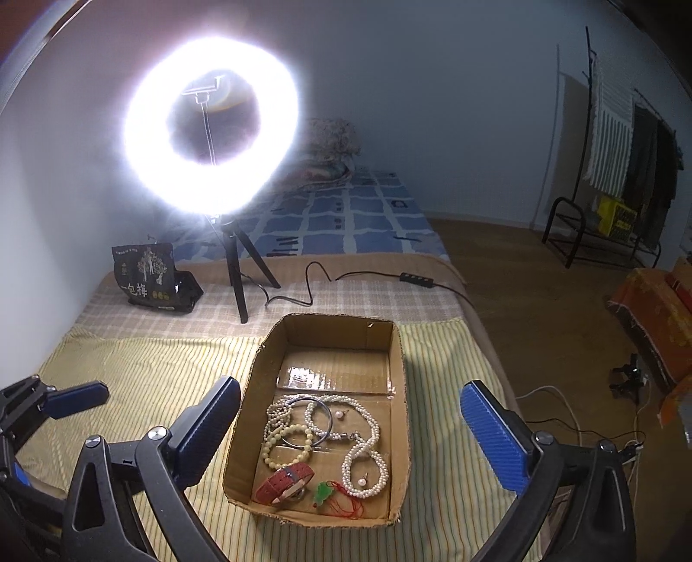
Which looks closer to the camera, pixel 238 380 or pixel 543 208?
pixel 238 380

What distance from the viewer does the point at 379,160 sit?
57.52 inches

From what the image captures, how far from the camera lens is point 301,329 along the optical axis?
38.1 centimetres

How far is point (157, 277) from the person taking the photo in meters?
0.433

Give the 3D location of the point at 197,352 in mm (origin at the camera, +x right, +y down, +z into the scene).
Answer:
(-253, 87, 388)

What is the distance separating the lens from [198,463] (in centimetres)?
6.8

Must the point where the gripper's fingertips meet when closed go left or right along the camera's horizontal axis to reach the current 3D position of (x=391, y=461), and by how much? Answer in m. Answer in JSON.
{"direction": "right", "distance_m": 0.048}

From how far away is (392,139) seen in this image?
137.2 centimetres

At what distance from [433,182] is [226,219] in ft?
4.957

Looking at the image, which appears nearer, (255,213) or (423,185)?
(255,213)

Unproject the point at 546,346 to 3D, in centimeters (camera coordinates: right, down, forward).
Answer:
(76.9, 17.8, 81.6)

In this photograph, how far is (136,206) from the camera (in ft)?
2.220

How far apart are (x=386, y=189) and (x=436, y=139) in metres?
0.638

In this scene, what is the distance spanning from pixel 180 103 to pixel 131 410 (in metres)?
0.477

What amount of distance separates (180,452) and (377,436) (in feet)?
0.863

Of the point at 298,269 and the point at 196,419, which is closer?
the point at 196,419

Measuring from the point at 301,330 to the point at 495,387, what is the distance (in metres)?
0.298

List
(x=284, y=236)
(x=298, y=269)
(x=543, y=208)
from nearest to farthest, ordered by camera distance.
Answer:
(x=298, y=269)
(x=284, y=236)
(x=543, y=208)

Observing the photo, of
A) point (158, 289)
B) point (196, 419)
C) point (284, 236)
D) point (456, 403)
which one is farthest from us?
point (284, 236)

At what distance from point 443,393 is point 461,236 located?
1.380 m

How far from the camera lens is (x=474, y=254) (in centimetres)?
132.6

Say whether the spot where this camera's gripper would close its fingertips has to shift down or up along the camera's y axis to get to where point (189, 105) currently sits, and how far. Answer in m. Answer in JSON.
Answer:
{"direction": "up", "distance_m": 0.323}

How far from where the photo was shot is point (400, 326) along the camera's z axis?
43.4 centimetres

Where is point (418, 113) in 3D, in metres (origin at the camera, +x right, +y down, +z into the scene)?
(0.413, -1.111, 1.256)

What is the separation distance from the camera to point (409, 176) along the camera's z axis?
5.009 feet

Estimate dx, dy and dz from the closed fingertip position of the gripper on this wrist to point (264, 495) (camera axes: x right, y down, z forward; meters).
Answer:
(-0.080, 0.147, 0.064)

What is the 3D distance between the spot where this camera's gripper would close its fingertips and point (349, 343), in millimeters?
261
